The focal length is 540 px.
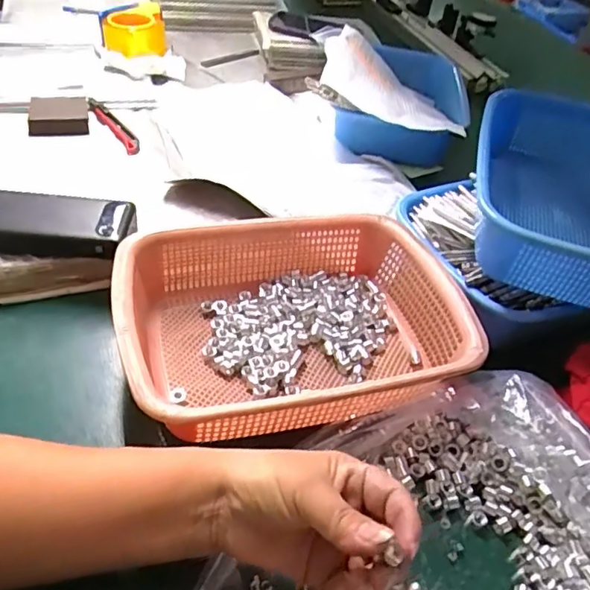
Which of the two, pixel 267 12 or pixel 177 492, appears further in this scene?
pixel 267 12

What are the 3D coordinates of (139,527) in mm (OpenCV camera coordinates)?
(-92, 138, 323)

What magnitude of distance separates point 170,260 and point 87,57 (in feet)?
1.897

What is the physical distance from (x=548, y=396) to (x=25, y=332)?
1.526 ft

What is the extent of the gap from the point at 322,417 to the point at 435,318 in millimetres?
151

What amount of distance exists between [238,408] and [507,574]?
0.751 ft

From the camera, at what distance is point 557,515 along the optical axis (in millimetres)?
408

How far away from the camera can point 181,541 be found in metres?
0.330

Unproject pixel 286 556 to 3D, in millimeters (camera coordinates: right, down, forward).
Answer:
(-5, 162, 337)

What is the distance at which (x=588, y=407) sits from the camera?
0.434 metres

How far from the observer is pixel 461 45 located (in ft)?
3.627

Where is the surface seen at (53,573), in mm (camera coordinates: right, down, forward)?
(-145, 167, 326)

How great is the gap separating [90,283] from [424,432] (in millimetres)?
347

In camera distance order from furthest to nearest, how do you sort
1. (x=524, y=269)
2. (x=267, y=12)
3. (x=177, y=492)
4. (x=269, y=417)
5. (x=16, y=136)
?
(x=267, y=12), (x=16, y=136), (x=524, y=269), (x=269, y=417), (x=177, y=492)

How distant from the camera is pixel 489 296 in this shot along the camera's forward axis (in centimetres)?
51.0

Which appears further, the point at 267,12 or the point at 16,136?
the point at 267,12

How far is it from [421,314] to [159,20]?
0.742 metres

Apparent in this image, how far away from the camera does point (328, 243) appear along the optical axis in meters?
0.572

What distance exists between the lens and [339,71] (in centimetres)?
76.9

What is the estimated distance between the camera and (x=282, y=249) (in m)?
0.559

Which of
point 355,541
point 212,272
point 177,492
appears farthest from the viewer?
point 212,272

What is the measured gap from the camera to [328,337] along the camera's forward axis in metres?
0.520

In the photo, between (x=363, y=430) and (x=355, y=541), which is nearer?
(x=355, y=541)
